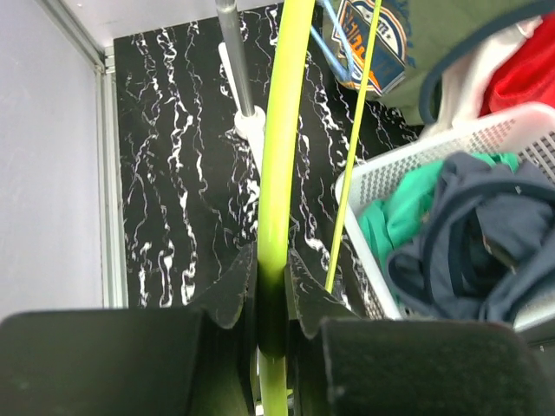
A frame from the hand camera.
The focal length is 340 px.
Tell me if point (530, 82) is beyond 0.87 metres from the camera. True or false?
false
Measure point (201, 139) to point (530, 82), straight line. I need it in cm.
around 50.5 centimetres
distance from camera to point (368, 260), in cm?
around 43.6 centimetres
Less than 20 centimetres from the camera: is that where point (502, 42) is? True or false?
false
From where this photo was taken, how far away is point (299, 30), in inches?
around 4.4 inches
